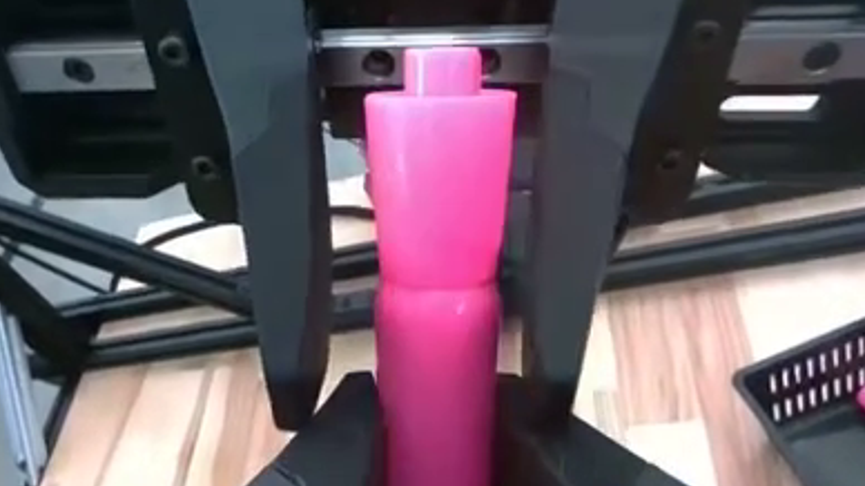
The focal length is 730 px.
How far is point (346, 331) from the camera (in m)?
0.554
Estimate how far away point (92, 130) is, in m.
0.153
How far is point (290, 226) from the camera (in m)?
0.094
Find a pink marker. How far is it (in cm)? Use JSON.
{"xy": [438, 123], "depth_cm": 7.9}
